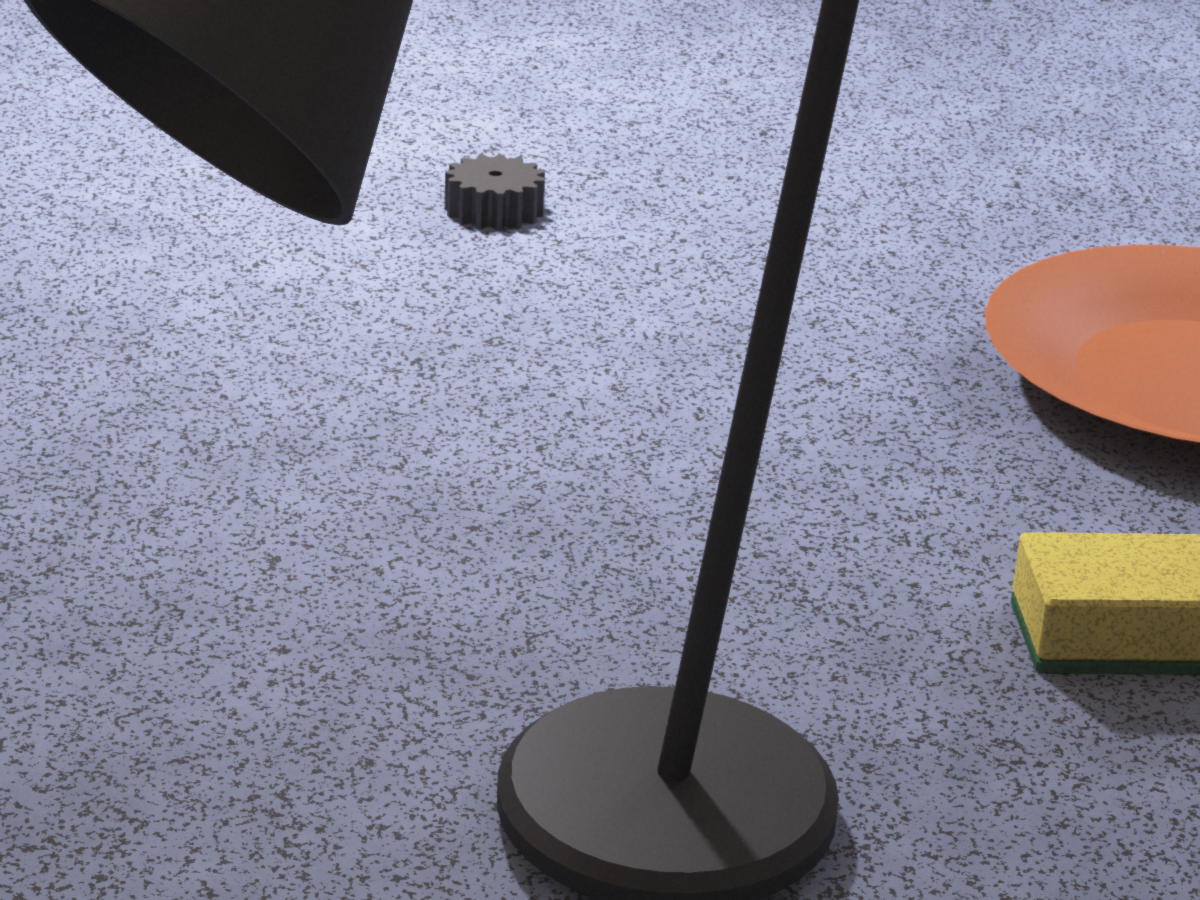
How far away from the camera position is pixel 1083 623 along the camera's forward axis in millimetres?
1066

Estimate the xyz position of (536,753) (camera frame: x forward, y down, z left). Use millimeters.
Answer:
(982, 111, 23)

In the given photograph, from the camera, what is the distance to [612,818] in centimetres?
94.9

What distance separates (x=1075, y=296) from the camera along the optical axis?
1.360 m

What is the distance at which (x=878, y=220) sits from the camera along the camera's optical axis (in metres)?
1.465

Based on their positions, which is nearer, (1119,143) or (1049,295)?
(1049,295)

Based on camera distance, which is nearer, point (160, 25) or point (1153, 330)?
point (160, 25)

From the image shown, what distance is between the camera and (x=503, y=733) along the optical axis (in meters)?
1.023

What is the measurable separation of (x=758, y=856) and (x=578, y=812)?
0.066 meters

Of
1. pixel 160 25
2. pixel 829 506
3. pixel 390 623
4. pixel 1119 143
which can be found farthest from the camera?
pixel 1119 143

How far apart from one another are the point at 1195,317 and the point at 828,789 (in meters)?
0.489

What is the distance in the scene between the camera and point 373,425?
123.2 centimetres

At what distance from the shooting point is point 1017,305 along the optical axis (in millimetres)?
1333

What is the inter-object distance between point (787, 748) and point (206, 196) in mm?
590

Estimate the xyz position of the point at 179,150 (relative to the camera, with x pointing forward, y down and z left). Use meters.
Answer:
(1.502, -0.168, 0.235)

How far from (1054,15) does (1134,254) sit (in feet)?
1.406

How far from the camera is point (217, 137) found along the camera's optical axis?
0.732 m

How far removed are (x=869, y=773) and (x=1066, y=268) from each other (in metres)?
0.440

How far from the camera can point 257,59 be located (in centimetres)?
64.3

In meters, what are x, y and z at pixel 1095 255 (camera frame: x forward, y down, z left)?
(1.382, -0.100, -0.255)

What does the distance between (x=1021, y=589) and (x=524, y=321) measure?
0.335 metres

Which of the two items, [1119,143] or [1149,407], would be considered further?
[1119,143]

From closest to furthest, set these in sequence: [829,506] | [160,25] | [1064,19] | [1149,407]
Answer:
1. [160,25]
2. [829,506]
3. [1149,407]
4. [1064,19]
